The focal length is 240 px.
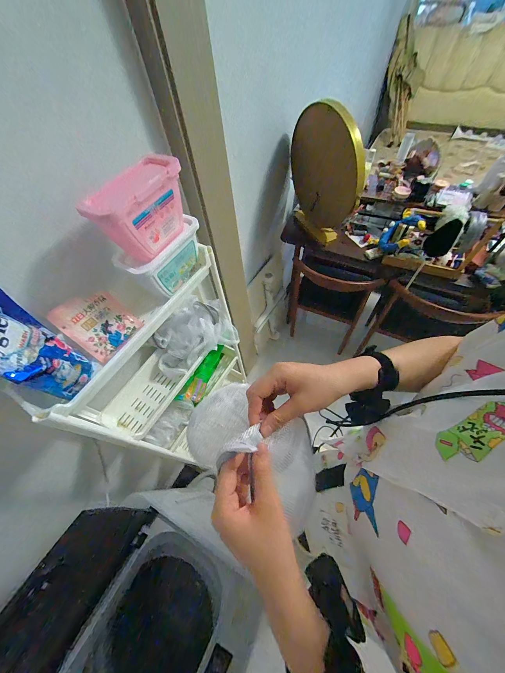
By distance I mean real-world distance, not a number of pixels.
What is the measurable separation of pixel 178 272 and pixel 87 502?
0.735 m

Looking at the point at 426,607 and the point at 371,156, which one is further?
the point at 371,156

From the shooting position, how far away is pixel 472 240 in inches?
35.24

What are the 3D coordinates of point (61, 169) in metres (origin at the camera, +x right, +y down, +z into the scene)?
(-0.321, -0.281, 0.405)

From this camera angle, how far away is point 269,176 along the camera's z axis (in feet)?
3.821

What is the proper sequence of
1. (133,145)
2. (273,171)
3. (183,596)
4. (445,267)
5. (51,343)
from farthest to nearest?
(273,171) > (445,267) > (183,596) > (133,145) > (51,343)

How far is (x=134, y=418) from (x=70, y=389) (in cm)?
29.0

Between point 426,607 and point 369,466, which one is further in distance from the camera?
point 369,466

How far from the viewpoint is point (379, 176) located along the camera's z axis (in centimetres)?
115.5

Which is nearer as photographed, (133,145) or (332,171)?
(133,145)

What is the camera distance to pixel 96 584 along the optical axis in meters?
0.578

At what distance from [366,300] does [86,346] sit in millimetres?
1233

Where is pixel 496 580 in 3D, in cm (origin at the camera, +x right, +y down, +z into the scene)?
(15.2, 15.2, 15.0)

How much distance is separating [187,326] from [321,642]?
2.004 feet

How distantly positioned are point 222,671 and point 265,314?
133.7 centimetres

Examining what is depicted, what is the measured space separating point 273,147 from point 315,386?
3.796ft

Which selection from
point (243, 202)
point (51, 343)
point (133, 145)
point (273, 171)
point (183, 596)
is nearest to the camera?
point (51, 343)

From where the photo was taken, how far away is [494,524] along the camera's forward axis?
162 millimetres

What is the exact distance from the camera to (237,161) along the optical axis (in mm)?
1176

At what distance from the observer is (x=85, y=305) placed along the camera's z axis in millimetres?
476

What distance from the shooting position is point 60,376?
38.0 centimetres

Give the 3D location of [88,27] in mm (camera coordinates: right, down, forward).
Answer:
(-252, -476, 370)

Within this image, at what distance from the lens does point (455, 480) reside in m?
0.194
